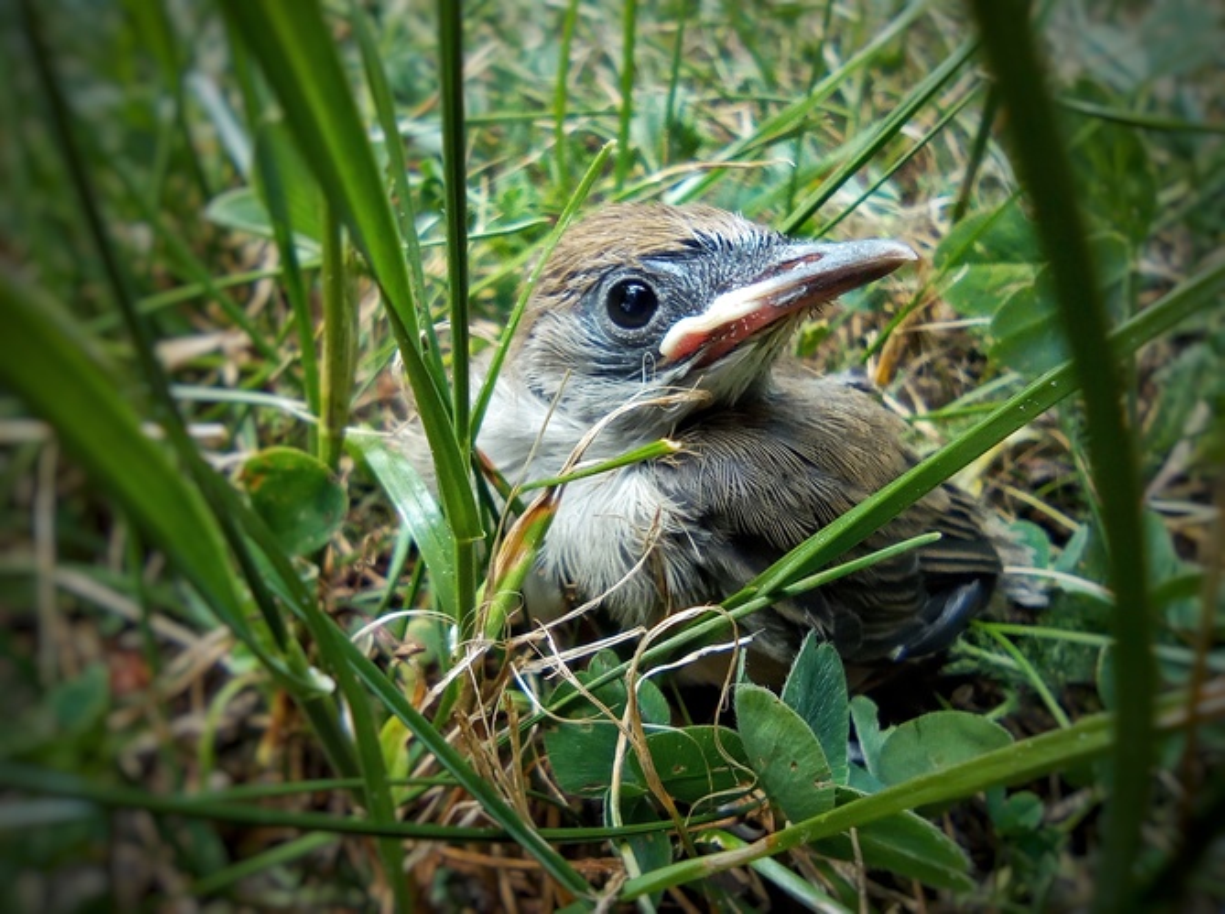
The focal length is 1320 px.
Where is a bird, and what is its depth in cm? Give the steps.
Pixel: (729, 438)
Opposite edges: (546, 266), (938, 651)
Size in pixels = √((938 − 546)² + (651 − 266)²) = 549 px
Physical size ≈ 5.7 cm
Depth = focal length × physical size / size in pixels = 1320 × 5.7 / 549 = 13.7 cm
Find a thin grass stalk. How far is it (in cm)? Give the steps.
Pixel: (531, 286)
Opposite edges: (473, 436), (605, 143)
Size in pixels = √((605 − 473)² + (436 − 143)²) = 321 px
Physical size ≈ 2.9 cm
Depth = focal length × physical size / size in pixels = 1320 × 2.9 / 321 = 11.9 cm
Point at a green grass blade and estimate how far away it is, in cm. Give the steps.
Pixel: (982, 438)
Opposite edges: (729, 603), (1224, 270)
Size in pixels = √((1224 − 729)² + (603 − 270)²) = 597 px
Physical size ≈ 4.7 cm
Depth = focal length × physical size / size in pixels = 1320 × 4.7 / 597 = 10.4 cm
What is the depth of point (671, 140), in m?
0.166
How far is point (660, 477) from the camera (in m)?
0.134
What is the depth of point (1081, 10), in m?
0.164
